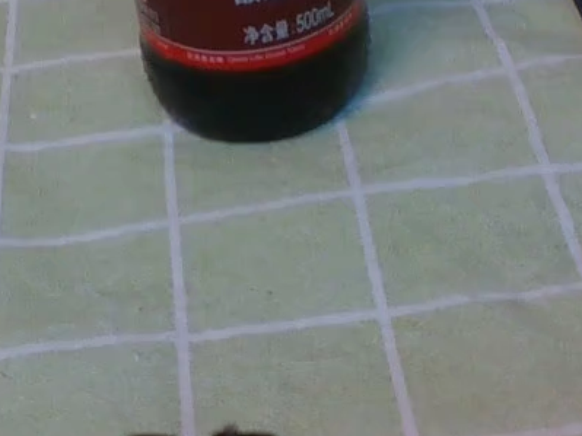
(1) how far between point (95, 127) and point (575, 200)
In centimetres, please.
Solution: Just about 13.2 cm.
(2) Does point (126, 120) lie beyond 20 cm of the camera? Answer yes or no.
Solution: Yes.
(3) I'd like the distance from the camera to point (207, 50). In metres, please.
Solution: 0.336 m from the camera.
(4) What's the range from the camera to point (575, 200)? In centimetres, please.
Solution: It's roughly 33.5 cm from the lens.
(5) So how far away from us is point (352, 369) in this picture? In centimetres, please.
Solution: 30.1 cm, roughly.
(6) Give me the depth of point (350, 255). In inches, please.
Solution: About 12.9 in.
